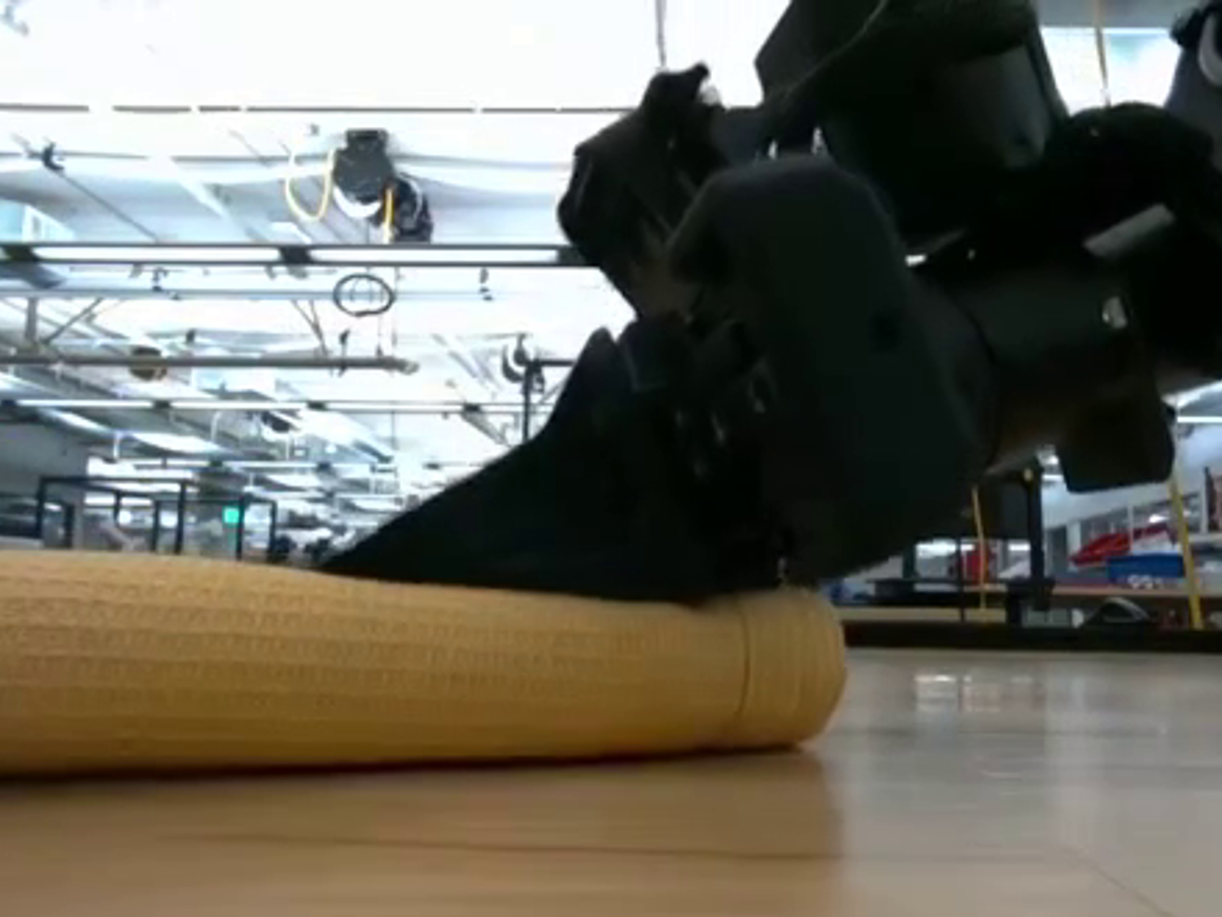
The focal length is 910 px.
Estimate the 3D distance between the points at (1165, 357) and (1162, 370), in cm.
0.8
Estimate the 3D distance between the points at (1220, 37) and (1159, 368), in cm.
11.3
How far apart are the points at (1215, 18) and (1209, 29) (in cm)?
0.4
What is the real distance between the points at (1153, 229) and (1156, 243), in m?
0.006
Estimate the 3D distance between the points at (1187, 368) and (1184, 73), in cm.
10.8
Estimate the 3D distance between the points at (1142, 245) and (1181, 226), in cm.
1.3
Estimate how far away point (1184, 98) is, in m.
0.286
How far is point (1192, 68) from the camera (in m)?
0.291
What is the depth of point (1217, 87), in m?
0.271
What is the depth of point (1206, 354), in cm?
24.8
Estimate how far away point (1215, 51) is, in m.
0.283
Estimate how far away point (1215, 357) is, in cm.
24.8
